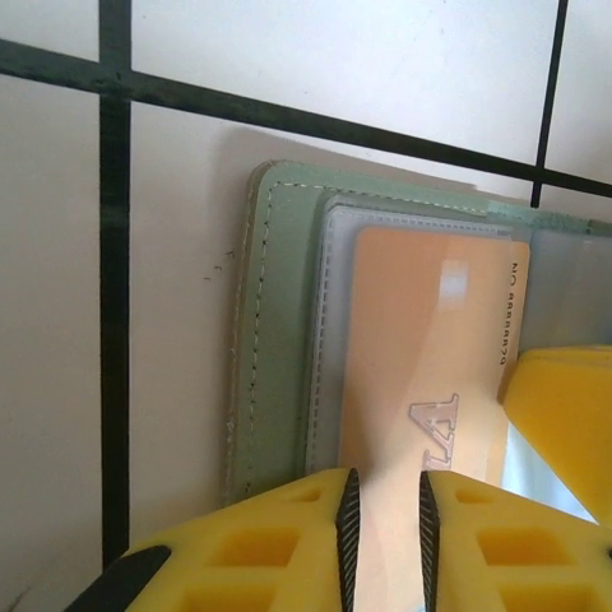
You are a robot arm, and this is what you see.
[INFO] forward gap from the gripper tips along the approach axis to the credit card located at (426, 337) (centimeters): 2.3
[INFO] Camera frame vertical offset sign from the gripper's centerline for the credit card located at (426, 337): up
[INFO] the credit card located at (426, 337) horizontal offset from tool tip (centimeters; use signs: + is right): 0.8
